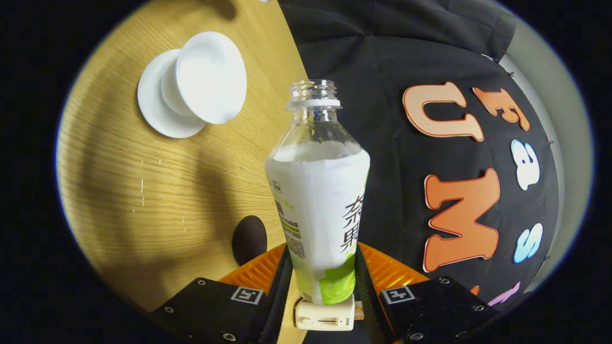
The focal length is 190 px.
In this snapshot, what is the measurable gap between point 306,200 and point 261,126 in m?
0.253

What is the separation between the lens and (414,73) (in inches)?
18.90

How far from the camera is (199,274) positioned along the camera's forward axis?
0.411 ft

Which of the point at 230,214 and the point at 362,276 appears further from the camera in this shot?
the point at 230,214

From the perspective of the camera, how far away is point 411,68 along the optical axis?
48.1 centimetres

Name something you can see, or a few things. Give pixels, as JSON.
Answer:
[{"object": "uncapped water bottle", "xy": [318, 205]}]

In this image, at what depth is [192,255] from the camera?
127 millimetres

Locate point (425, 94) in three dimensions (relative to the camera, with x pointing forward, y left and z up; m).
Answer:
(0.480, -0.409, 0.303)

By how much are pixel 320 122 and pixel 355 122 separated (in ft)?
1.723

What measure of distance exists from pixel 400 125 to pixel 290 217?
557 millimetres

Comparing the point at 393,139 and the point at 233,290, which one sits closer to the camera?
the point at 233,290

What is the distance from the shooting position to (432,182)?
46.9 centimetres

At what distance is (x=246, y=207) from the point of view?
235mm

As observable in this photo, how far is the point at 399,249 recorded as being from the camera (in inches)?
18.28

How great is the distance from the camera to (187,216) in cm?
13.6

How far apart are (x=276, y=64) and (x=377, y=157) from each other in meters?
0.424

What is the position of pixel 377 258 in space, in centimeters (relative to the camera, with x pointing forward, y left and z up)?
(10.9, -4.9, -7.0)
